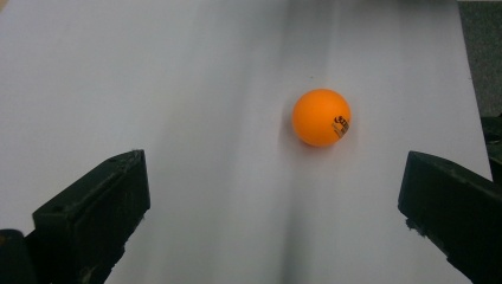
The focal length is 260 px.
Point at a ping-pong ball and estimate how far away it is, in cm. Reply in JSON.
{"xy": [321, 110], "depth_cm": 16.7}
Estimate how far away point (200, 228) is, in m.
0.185
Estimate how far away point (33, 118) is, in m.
0.246
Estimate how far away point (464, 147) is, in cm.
18.1
